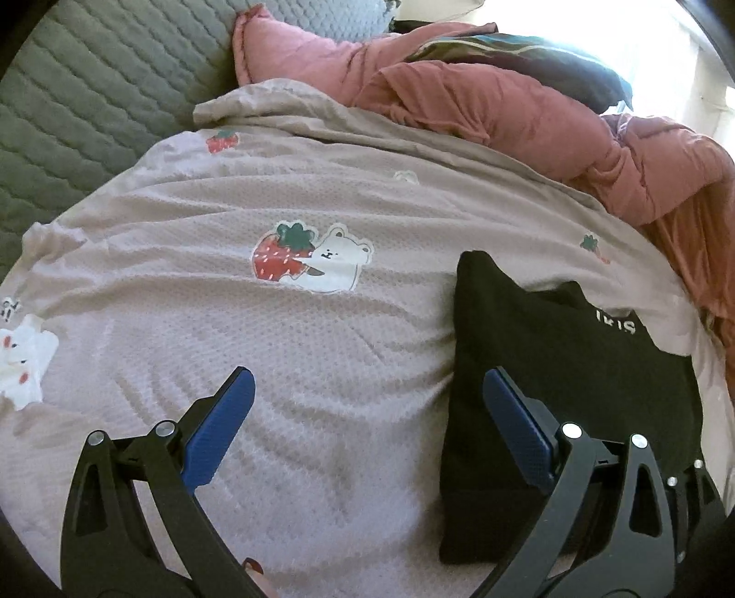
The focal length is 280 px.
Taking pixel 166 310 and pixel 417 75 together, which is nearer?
pixel 166 310

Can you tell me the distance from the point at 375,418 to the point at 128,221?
0.930 feet

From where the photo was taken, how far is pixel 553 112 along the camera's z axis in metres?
0.341

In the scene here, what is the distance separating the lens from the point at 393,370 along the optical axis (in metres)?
0.172

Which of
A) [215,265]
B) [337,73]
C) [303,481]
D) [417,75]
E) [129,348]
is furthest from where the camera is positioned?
[337,73]

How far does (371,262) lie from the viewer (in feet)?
0.760

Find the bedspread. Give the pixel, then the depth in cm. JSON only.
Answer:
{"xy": [322, 350], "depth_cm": 17.3}

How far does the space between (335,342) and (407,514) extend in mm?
113

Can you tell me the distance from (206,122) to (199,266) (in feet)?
1.080

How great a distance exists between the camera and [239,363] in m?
0.156

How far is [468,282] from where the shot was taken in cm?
21.1

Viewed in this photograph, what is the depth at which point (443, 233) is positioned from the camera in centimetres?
26.8

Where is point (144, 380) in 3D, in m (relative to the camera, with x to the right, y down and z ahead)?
(-0.140, 0.054, 0.132)

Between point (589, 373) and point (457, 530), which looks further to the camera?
point (589, 373)

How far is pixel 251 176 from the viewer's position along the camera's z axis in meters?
0.265

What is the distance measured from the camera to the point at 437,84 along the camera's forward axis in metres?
0.341

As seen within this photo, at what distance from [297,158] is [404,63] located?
0.866 ft

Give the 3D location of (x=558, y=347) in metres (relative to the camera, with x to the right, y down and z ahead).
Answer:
(0.155, 0.043, 0.190)
